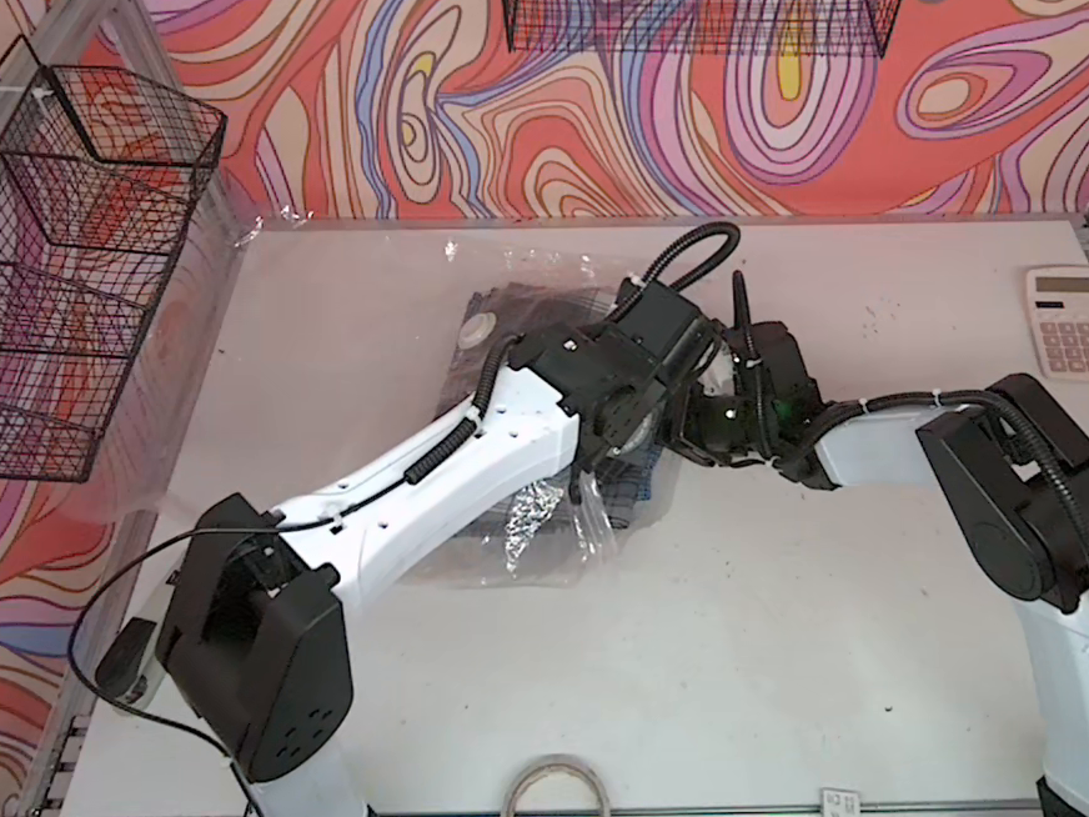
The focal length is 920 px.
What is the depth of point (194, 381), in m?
1.110
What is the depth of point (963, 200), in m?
1.253
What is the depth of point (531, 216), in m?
1.252
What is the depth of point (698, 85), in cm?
111.2
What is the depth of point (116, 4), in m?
0.960
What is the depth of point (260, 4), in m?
1.020
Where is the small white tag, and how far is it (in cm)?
(838, 811), 76.9 cm
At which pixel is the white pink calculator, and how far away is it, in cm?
(1082, 317), 109.2 cm
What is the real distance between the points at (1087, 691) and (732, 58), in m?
0.758
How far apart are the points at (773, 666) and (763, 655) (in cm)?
1.3
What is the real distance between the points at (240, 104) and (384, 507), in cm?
80.1
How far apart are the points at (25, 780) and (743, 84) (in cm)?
102.7
